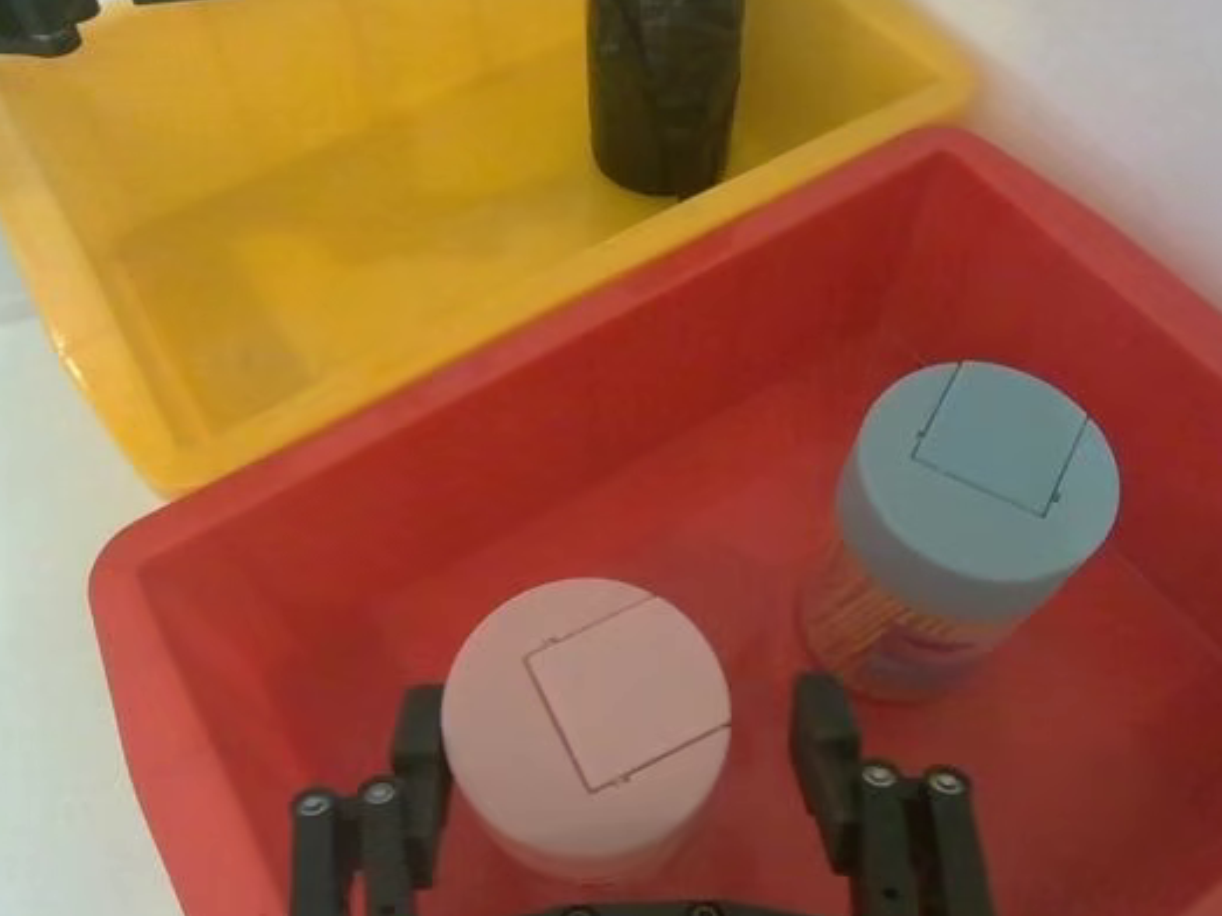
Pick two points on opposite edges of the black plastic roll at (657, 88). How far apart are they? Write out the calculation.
Actual size ~ 4.5 cm
Edges: (589, 88), (737, 88)
Size in the image = 737 - 589 = 148 px
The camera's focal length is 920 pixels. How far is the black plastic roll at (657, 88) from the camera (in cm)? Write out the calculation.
Depth = focal length * actual size / size in the image = 920 * 4.5 / 148 = 28.0 cm
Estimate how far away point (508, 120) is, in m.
0.332
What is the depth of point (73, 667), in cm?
24.9
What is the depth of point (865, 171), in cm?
22.7
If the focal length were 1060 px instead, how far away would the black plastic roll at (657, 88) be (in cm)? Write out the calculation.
Depth = focal length * actual size / size in the image = 1060 * 4.5 / 148 = 32.2 cm
